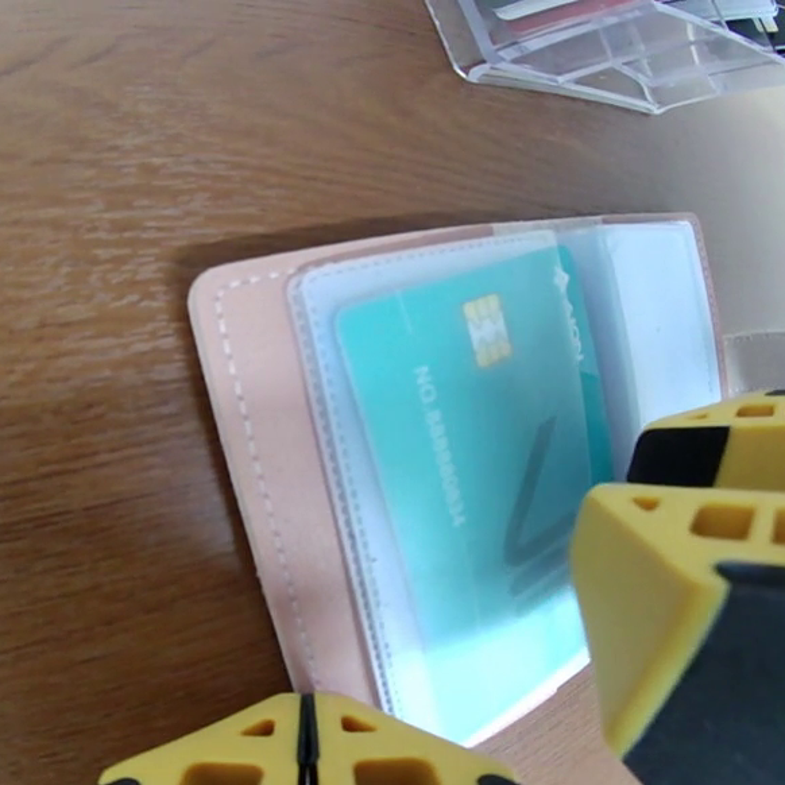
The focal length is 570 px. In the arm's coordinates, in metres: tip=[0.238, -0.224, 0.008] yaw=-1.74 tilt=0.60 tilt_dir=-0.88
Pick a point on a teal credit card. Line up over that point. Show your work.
Teal credit card: pixel (474, 374)
Spot straight below the gripper: (326, 698)
Error right in the image ≈ 0.026 m
Error up in the image ≈ 0.057 m
Image right, in the arm's axes = (cos(yaw), sin(yaw)) = (cos(-1.74), sin(-1.74)) = (-0.168, -0.986)
Image up, in the arm's axes = (-sin(yaw), cos(yaw)) = (0.986, -0.168)
Move = error right * image right + error up * image up = 0.026 * (-0.168, -0.986) + 0.057 * (0.986, -0.168) = (0.052, -0.035) m
Goal = tip + move = (0.238, -0.224) + (0.052, -0.035) = (0.290, -0.259) m
Length of the move = sqrt(0.052^2 + (-0.035)^2) = 0.063 m
Lined up already (within 0.02 m)? 0.063 >= 0.02, so no
